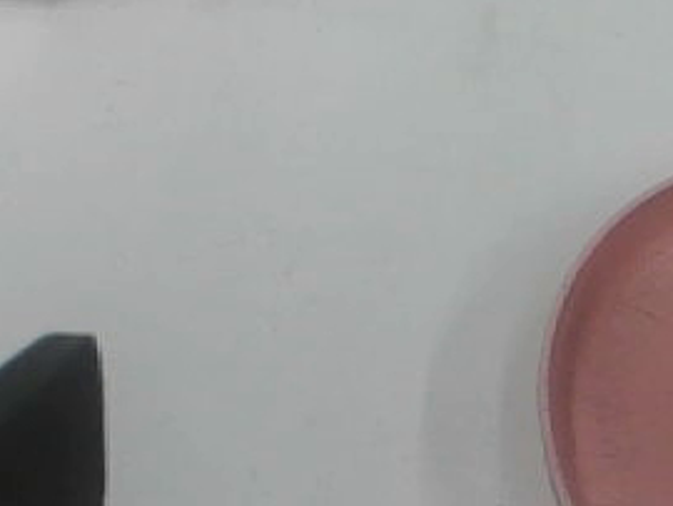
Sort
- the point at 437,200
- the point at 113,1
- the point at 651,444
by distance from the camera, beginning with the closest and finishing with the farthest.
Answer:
the point at 651,444 → the point at 437,200 → the point at 113,1

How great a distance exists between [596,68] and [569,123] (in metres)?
0.033

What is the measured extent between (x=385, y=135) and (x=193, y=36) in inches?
3.91

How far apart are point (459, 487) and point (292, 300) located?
89 mm

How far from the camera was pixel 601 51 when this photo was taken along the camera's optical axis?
0.495m

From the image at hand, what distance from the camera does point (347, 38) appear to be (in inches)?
20.09

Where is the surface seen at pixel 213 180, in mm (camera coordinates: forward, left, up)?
(469, 45, 27)

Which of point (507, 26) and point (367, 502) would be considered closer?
point (367, 502)

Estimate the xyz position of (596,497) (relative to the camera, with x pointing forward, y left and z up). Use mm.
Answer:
(375, -77, -72)

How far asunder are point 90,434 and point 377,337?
1.000ft

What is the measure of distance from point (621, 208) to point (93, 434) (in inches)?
12.39

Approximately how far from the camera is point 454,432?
1.311 feet

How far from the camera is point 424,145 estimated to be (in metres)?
0.471

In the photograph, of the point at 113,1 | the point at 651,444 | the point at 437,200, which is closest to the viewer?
the point at 651,444

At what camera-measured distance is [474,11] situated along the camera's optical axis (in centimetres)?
51.4

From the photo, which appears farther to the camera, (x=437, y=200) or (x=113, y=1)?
(x=113, y=1)

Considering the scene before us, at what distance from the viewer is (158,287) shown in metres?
0.442

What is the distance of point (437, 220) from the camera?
45.0cm

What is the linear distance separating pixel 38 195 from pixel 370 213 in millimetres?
121

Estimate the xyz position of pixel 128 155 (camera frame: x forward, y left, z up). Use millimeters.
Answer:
(480, 78, 37)

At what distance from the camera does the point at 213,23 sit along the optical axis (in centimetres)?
52.2

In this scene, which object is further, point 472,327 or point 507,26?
point 507,26

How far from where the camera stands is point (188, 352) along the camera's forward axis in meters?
0.425
